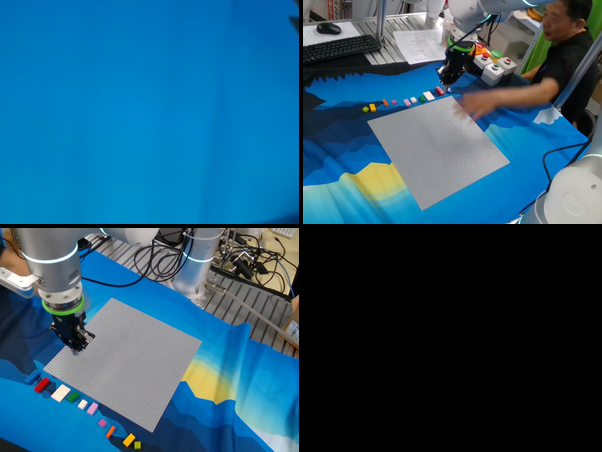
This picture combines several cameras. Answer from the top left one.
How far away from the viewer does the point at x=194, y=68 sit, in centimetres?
30.5 centimetres
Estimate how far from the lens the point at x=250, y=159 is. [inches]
12.0 inches
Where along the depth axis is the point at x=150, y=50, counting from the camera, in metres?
0.303 metres
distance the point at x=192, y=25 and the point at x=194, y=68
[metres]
0.021 metres
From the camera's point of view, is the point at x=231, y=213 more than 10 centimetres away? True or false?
true
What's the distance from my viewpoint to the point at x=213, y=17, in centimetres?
31.0 centimetres
